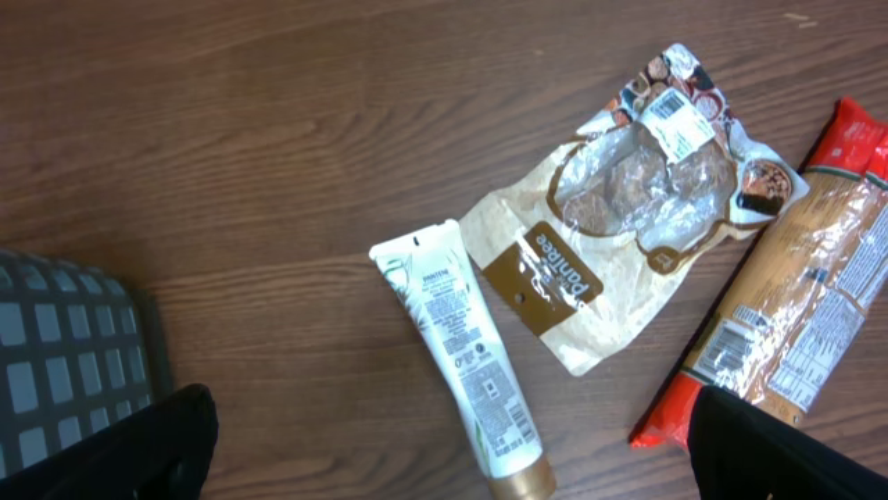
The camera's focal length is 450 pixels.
Relative to my fingers, the tube is on my left.
The approach-axis offset between the TCP and the packet @ column 587, row 238 is 23.4 cm.
In the gripper's forward direction, the gap from the tips to the tube measures 23.4 cm.
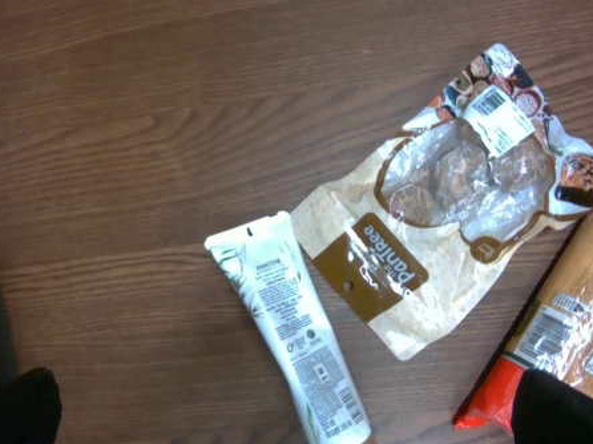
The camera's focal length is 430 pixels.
Relative to my fingers, the tube is on my left.
The approach-axis offset between the TCP and the packet @ column 412, row 230 is 23.4 cm.
In the gripper's forward direction, the gap from the tips to the tube measures 23.5 cm.
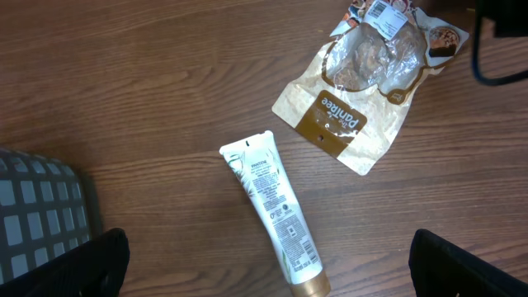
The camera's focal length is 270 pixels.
Relative to my fingers, the tube is on my left.
The approach-axis offset between the TCP and the grey basket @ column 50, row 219 is 14.9 cm.
In the gripper's forward direction, the gap from the tips to the packet @ column 343, row 104 measures 27.4 cm.
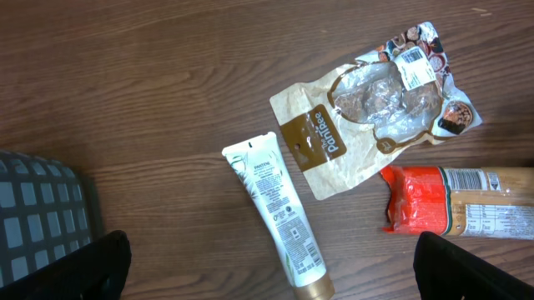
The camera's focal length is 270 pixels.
Relative to my fingers, the tube is on my left.
The approach-axis offset between the TCP and the tube is 23.5 cm.
In the gripper's forward direction, the gap from the tips to the packet @ column 386, row 104 measures 26.5 cm.
